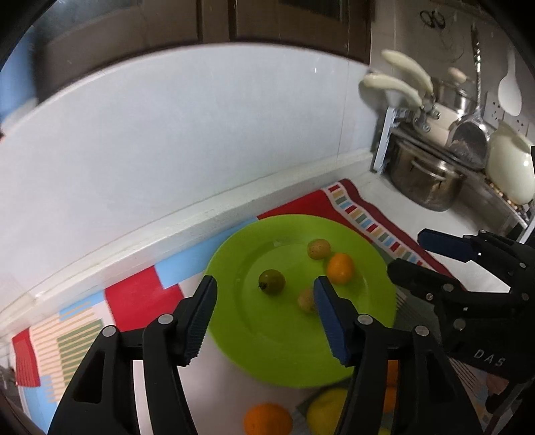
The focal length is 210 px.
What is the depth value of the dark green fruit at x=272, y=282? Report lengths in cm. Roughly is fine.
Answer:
21
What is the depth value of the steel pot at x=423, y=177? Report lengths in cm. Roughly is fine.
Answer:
31
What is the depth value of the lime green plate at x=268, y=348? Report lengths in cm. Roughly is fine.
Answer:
17
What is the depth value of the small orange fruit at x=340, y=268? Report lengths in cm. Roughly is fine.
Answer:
22
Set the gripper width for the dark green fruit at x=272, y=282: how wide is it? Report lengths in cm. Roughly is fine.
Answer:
3
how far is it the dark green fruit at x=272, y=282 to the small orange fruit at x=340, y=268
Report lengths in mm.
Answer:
80
